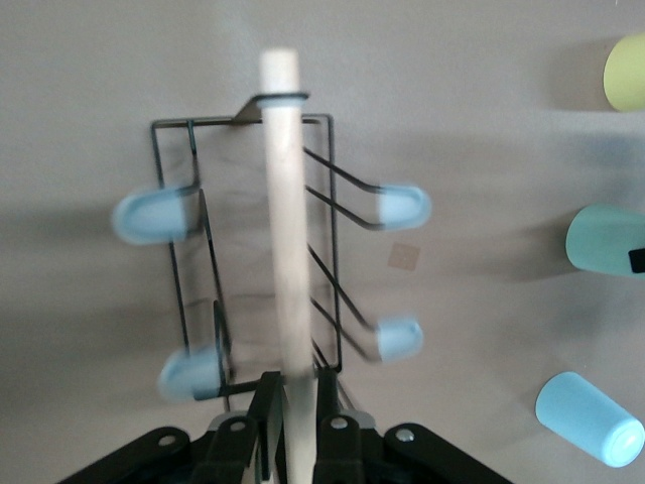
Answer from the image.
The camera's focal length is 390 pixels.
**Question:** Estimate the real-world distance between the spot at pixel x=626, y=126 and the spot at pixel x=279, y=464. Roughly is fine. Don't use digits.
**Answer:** Forty-nine centimetres

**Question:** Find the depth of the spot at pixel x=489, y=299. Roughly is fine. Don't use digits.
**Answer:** Forty-two centimetres

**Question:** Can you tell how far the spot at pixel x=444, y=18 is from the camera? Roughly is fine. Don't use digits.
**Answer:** Thirty-four centimetres

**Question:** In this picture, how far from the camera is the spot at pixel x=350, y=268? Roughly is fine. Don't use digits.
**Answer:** Thirty-six centimetres

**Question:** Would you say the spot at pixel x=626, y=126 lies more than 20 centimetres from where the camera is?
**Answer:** Yes

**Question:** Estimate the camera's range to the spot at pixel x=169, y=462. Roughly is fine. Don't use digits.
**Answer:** Ten centimetres

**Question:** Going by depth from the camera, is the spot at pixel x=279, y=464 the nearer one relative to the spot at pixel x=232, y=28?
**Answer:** Yes

